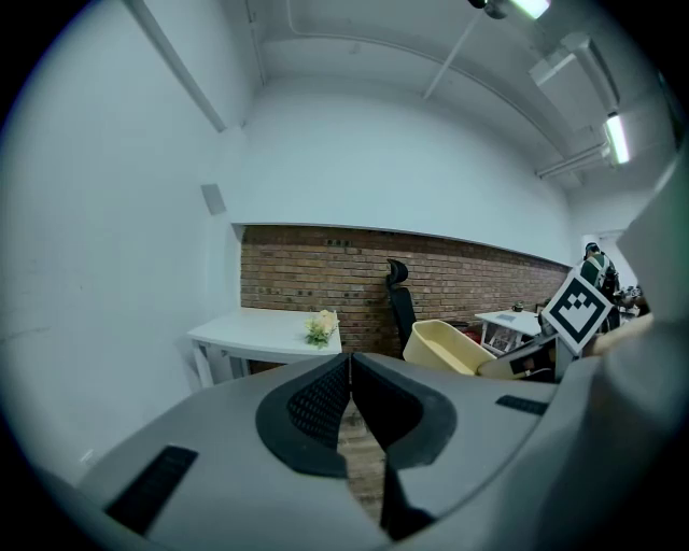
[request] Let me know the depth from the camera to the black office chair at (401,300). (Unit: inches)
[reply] 43.4 inches
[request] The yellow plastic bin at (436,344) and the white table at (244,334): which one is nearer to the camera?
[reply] the yellow plastic bin
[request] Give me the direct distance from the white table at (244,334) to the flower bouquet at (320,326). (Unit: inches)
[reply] 16.3 inches
